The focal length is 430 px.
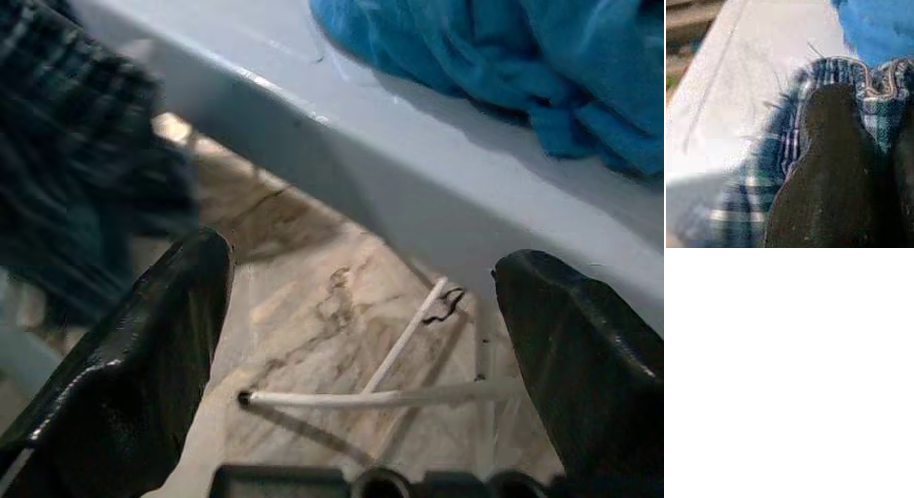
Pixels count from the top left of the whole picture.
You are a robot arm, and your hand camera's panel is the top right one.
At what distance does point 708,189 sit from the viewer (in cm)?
26.4

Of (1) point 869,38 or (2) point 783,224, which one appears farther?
(1) point 869,38

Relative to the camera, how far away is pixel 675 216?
27.8 cm

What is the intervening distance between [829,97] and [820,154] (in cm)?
2.1

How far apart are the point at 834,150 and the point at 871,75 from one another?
1.21 inches

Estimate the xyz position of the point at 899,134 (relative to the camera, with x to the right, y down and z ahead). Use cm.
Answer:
(2.0, 0.2, 7.5)

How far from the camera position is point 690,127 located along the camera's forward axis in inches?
12.00

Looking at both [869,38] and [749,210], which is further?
[869,38]

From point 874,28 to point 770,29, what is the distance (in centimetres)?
16.3

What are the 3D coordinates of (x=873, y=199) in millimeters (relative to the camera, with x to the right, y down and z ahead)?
(12, 11, 63)

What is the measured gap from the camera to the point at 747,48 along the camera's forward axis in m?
0.41

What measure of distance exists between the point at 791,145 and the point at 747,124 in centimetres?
18.0

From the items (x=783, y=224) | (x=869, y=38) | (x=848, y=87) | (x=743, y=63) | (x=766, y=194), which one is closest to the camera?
(x=783, y=224)

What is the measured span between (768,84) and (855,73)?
0.772 ft

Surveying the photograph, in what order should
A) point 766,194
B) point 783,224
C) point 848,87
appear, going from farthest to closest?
point 766,194 > point 848,87 > point 783,224

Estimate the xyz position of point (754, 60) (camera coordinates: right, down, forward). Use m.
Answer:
(-0.031, -0.056, 0.377)

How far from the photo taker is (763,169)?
11.5 cm

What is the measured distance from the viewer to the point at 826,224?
60 millimetres

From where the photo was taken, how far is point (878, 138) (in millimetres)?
76

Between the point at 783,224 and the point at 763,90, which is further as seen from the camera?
the point at 763,90

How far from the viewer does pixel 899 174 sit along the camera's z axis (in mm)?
68

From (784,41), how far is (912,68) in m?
0.31

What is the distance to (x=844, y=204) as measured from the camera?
0.06m
